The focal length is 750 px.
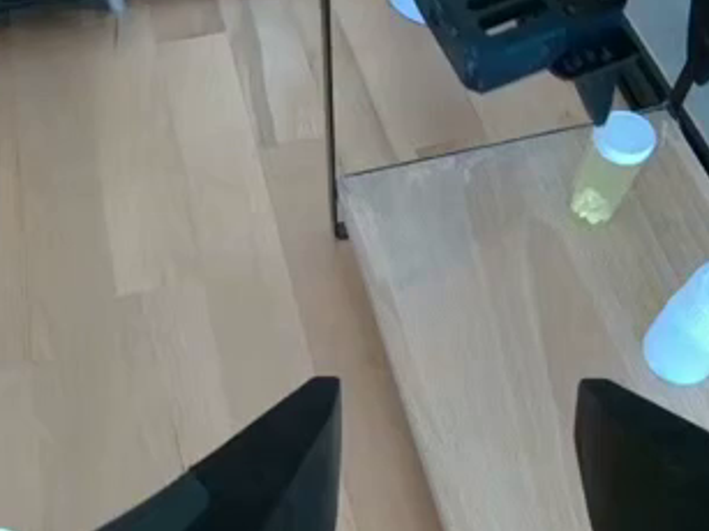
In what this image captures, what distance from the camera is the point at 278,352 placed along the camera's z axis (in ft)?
1.30

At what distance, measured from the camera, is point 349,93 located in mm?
494

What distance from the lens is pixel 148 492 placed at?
358mm

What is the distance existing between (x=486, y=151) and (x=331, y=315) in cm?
12.4

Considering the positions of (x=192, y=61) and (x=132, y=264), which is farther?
(x=192, y=61)

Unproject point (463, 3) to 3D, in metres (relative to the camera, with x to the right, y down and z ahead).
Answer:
(0.034, -0.082, 0.234)

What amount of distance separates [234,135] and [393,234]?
0.497 ft

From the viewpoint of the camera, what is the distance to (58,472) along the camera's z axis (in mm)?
364

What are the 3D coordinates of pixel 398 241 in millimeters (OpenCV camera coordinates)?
(23, -12, 378)

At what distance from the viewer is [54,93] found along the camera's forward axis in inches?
19.51

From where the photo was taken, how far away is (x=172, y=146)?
0.47 metres

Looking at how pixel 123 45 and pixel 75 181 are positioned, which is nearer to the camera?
pixel 75 181

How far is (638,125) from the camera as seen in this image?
0.34 meters

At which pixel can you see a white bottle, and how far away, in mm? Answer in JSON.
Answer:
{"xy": [703, 324], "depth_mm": 298}

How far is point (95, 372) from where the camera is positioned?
0.39 meters

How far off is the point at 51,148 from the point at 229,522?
1.489ft

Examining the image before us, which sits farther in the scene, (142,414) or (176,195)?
(176,195)

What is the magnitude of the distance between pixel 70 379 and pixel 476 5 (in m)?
0.28
